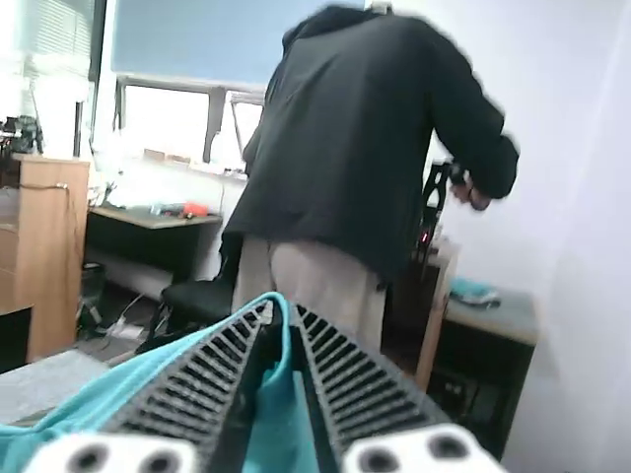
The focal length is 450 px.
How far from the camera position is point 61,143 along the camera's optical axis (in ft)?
7.05

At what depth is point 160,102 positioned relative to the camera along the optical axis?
7.623ft

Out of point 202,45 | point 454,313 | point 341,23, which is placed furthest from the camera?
point 202,45

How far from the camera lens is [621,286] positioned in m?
1.18

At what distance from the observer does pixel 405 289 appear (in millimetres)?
1012

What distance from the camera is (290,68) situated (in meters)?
0.91

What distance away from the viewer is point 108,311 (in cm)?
219.4

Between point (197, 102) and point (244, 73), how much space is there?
12.21 inches

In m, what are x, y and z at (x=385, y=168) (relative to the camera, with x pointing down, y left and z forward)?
(-0.108, -0.130, 0.775)

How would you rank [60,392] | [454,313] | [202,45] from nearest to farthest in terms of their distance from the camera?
[60,392], [454,313], [202,45]

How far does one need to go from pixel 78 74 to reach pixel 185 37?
58.1 centimetres

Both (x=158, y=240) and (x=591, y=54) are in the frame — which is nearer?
(x=591, y=54)

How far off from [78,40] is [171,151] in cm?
69.2

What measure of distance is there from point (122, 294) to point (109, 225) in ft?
1.16

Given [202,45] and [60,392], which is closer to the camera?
[60,392]

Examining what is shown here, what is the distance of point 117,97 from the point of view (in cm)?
241.6

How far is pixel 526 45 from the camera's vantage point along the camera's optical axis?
1380 millimetres

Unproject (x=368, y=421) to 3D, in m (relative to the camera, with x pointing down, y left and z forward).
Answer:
(0.037, -0.011, 0.088)

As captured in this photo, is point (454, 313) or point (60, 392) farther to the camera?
point (454, 313)

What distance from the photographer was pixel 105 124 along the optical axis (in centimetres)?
242.4

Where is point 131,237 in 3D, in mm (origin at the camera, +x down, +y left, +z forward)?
(38, 883, 2230)

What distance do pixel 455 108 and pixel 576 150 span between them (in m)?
0.75

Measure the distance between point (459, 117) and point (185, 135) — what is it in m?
1.74
